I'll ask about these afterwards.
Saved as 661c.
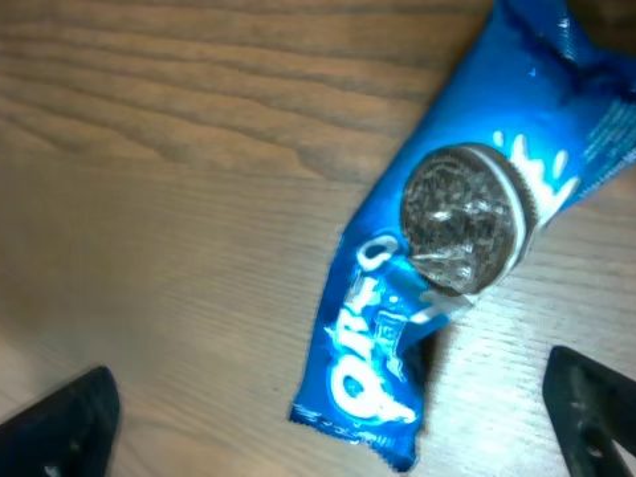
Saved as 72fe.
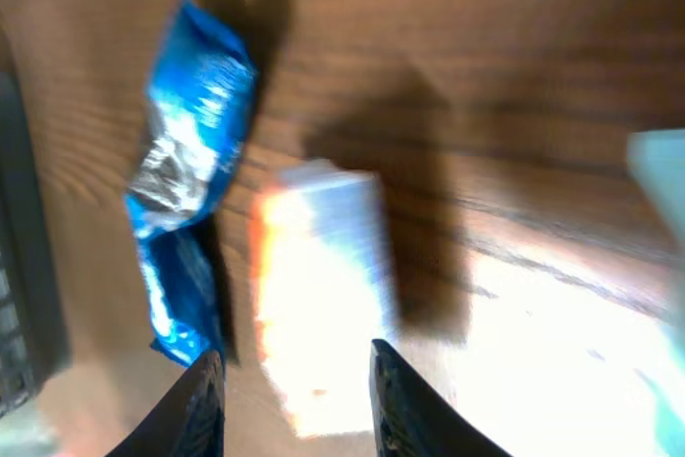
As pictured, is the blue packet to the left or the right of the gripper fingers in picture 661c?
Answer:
Right
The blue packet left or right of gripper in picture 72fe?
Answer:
Left
